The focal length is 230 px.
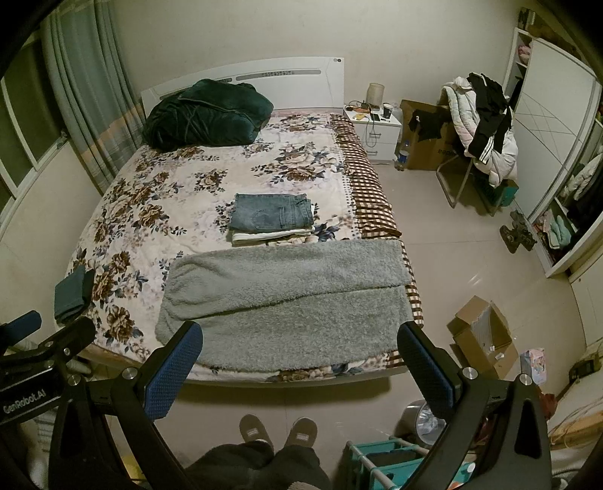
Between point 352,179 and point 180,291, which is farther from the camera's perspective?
point 352,179

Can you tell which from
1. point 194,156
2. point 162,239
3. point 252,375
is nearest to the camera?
point 252,375

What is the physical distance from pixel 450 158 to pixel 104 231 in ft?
9.96

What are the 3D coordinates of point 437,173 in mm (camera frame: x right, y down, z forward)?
(1523, -869, 2074)

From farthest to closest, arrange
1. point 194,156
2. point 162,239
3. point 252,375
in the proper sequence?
1. point 194,156
2. point 162,239
3. point 252,375

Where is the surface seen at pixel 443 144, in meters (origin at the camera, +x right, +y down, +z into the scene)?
(1.428, -1.072, 1.750)

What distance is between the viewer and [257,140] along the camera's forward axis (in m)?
1.55

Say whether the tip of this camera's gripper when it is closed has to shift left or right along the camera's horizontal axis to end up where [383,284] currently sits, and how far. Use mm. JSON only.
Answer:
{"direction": "right", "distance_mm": 331}

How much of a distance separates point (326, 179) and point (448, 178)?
170.6 cm

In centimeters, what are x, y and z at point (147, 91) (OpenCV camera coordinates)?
(-153.4, -166.6, 154.8)

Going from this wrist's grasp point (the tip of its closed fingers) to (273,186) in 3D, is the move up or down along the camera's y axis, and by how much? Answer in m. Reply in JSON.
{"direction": "up", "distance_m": 0.401}

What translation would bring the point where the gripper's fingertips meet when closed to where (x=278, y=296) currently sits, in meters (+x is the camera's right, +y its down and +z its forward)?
(-0.070, 0.118, 0.707)

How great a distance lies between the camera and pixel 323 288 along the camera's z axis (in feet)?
2.78

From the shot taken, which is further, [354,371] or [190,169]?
[190,169]

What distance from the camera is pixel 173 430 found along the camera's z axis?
0.91 metres

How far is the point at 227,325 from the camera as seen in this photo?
0.81 meters

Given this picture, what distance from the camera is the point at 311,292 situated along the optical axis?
2.765ft

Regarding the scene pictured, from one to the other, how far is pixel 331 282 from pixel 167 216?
0.94 m

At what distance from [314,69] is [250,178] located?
1.35 metres

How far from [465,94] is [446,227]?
4.100 ft

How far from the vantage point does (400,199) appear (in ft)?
6.33

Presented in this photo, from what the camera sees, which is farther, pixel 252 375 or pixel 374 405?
pixel 374 405

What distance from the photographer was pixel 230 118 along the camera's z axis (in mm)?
1438

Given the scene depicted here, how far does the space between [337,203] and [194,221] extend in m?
0.73

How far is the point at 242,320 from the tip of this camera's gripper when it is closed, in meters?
0.74

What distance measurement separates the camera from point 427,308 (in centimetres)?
135.4

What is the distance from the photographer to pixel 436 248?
1612 millimetres
